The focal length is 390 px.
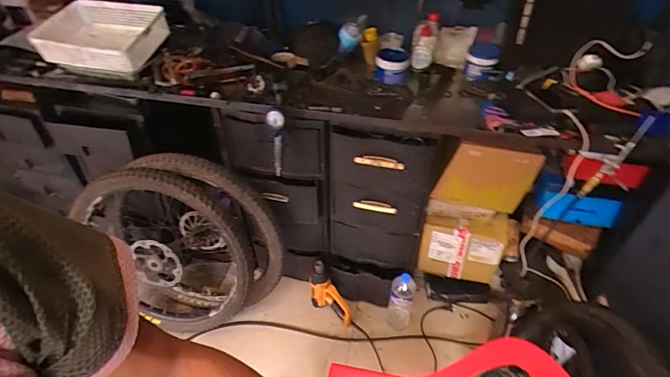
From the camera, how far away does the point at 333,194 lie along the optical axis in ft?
4.298

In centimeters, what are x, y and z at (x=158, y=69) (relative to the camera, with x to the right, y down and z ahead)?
(-53.9, -36.1, 119.3)

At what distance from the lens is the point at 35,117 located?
1.350 meters

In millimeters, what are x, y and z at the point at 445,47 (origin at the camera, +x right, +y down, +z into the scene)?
(360, -462, 1280)

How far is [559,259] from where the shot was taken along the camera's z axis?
132.7 cm

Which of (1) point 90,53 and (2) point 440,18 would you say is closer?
(1) point 90,53

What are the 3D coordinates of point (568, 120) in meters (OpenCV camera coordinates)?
(0.628, -0.182, 1.054)

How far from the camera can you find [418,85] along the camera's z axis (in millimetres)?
1229

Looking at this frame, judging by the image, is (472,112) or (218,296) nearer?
(472,112)

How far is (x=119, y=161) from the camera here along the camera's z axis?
1358mm

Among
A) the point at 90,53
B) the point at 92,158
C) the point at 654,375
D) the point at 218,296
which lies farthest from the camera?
the point at 218,296

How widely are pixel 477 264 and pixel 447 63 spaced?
0.716m

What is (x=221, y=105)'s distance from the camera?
1154 millimetres

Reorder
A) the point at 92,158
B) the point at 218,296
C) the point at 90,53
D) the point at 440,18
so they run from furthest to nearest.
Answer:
the point at 218,296, the point at 92,158, the point at 440,18, the point at 90,53

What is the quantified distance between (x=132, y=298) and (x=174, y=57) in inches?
40.89

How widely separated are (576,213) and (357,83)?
797 millimetres

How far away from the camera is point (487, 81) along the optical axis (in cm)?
123.7

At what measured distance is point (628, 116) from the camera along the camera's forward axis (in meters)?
1.052

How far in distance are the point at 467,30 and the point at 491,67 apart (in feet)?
0.449

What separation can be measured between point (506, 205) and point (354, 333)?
73.6 cm

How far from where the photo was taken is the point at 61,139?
54.45 inches

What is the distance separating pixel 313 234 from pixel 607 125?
97.8 cm

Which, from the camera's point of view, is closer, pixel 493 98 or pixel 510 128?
pixel 510 128
